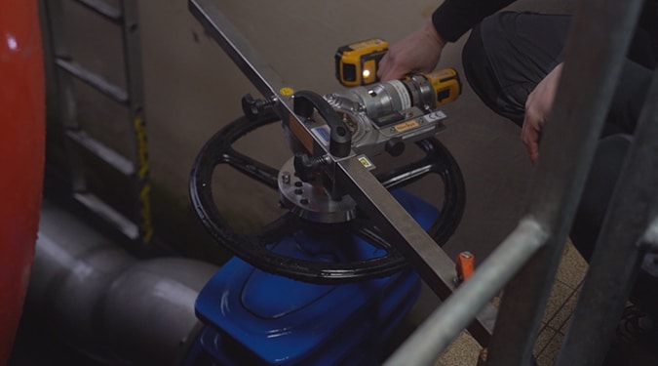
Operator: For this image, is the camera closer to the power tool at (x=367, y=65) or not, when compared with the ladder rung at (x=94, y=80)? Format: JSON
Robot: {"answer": true}
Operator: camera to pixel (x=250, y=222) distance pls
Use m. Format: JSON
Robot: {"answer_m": 3.15}
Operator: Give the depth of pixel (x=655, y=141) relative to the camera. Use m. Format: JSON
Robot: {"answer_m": 1.22}
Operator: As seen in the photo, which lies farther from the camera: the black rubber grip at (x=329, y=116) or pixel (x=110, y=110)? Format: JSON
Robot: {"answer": "pixel (x=110, y=110)"}
